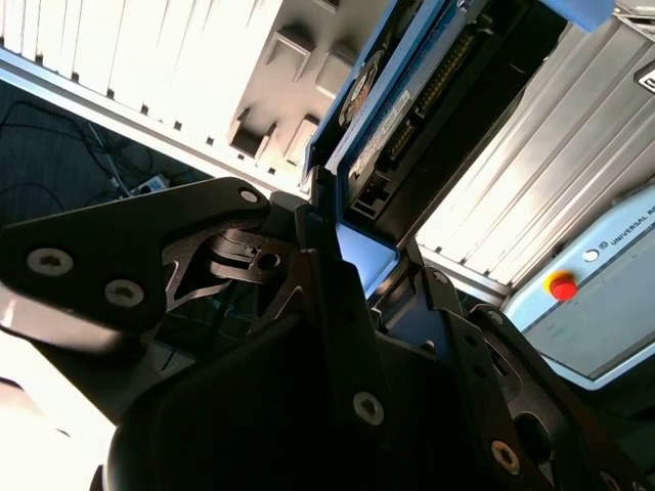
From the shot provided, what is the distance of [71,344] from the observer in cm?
6.6

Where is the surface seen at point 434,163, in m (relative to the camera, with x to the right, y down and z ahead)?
(0.034, -0.025, 0.125)

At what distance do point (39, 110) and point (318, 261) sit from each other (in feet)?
5.095

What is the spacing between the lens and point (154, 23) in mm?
407

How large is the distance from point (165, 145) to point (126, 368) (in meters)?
0.459

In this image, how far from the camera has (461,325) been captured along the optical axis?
0.335ft

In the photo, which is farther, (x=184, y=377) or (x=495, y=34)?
(x=495, y=34)

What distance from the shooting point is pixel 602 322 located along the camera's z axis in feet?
1.772

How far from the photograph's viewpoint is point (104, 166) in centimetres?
137.2

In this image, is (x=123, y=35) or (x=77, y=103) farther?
(x=77, y=103)

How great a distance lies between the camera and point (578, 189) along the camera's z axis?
48.0 cm

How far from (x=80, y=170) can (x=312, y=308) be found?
1570 millimetres

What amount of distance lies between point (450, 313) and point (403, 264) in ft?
0.122

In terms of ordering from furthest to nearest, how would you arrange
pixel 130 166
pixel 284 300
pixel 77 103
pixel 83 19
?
1. pixel 130 166
2. pixel 77 103
3. pixel 83 19
4. pixel 284 300

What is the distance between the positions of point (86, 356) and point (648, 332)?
2.249ft

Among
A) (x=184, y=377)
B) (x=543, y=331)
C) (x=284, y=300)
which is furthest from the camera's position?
(x=543, y=331)

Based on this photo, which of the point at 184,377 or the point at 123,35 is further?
the point at 123,35

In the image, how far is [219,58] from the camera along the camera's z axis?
0.423m

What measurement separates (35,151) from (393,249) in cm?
160.7

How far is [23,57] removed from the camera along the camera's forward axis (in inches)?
17.04

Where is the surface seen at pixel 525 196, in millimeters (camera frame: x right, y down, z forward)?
(242, -56, 489)

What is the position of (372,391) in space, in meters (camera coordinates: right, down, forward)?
(0.008, 0.026, 0.072)

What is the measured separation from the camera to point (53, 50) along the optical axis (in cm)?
42.7
